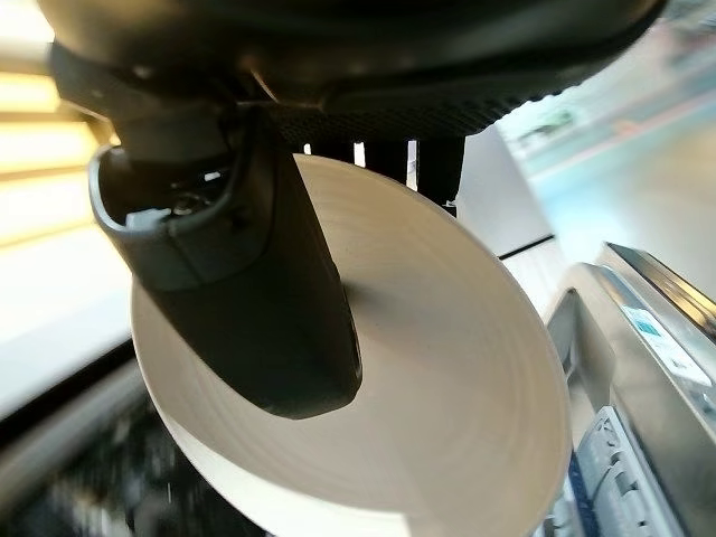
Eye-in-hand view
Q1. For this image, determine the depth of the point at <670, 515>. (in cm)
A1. 18.4 centimetres

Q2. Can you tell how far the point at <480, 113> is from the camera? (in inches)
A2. 2.4 inches

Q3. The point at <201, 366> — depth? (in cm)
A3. 16.4 centimetres

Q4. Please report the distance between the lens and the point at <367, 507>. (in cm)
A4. 16.0 centimetres

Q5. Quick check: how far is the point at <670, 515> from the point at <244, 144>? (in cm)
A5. 27.5 centimetres

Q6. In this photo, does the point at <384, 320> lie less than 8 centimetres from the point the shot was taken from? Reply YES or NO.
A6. NO

